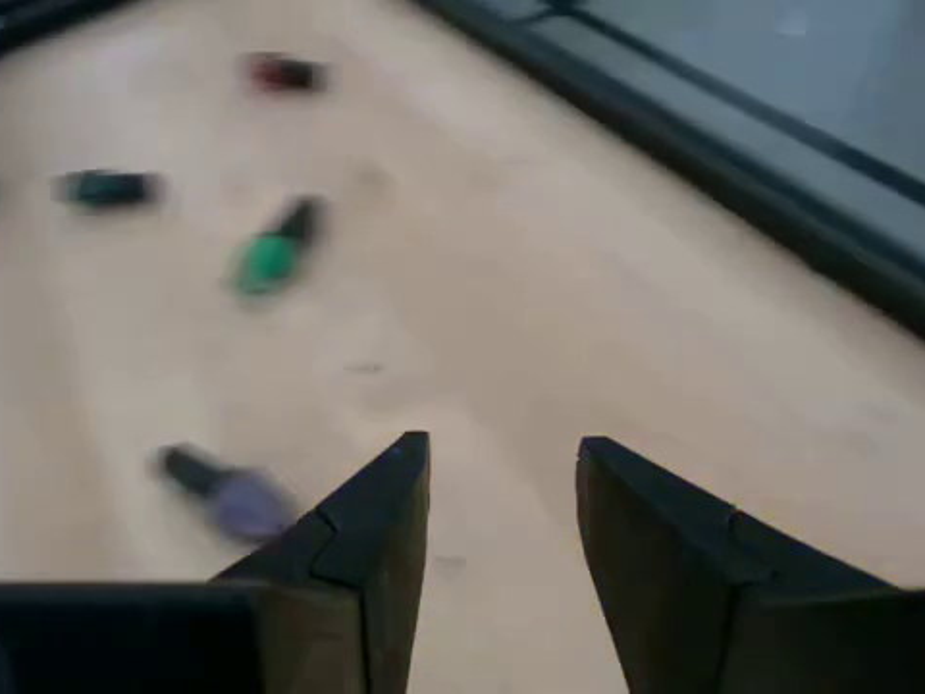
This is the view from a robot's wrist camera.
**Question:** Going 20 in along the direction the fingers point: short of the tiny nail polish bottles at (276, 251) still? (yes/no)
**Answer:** No.

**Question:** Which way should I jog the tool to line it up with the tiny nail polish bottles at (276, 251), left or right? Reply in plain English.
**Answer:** To grasp the tiny nail polish bottles at (276, 251), the jaws have to slide left.

